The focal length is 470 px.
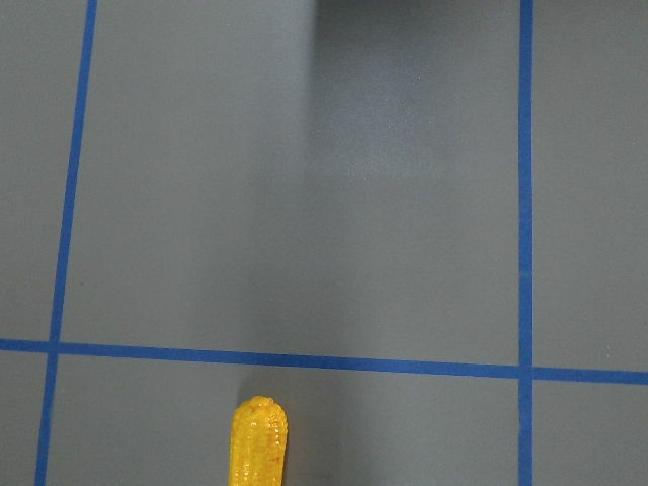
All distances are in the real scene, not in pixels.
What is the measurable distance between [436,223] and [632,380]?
7.65 inches

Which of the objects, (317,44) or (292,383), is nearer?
(292,383)

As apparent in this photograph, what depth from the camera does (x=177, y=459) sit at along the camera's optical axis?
39.2 centimetres

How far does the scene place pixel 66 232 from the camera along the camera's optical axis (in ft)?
1.380

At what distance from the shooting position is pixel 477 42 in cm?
40.5

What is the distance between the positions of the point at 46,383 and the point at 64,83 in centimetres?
27.3

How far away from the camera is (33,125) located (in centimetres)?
43.5

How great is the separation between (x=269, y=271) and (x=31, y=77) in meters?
0.294

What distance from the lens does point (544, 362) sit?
0.373 meters

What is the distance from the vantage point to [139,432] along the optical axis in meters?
0.397

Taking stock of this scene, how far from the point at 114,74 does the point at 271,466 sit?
36.7 cm

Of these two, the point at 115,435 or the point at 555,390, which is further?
the point at 115,435

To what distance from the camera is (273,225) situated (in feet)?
1.327

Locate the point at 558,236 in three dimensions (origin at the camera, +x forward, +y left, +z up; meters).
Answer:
(0.382, -0.192, 0.005)

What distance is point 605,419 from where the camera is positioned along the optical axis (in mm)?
365

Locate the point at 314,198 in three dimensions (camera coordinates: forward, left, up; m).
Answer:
(0.404, 0.007, 0.038)

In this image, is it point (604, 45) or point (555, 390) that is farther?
point (604, 45)

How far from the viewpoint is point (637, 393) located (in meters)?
0.365

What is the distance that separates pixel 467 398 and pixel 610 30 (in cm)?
33.0

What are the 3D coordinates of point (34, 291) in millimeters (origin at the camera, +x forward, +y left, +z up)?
(417, 256, -43)

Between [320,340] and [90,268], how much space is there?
0.700 feet
